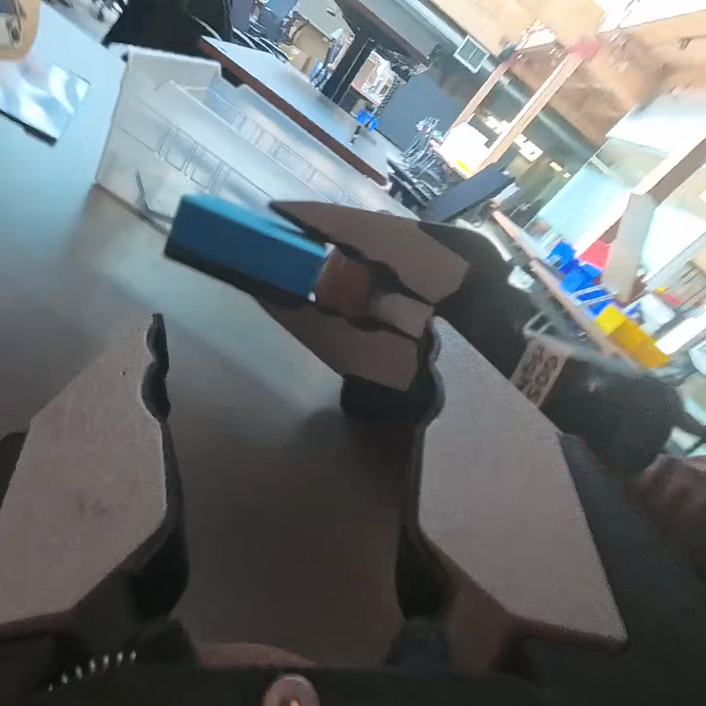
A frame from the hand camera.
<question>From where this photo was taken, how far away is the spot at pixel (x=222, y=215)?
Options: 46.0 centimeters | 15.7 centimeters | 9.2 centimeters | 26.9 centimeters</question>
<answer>15.7 centimeters</answer>
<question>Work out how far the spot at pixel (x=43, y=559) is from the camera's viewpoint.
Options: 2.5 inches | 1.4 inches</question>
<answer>2.5 inches</answer>
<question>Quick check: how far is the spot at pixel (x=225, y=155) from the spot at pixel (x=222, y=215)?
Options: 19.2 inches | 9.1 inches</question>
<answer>9.1 inches</answer>
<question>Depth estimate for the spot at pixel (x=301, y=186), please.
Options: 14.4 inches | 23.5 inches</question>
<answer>14.4 inches</answer>
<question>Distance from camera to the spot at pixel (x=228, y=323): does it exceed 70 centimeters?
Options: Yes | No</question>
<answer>No</answer>
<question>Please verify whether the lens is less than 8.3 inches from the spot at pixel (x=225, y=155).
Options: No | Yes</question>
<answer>No</answer>
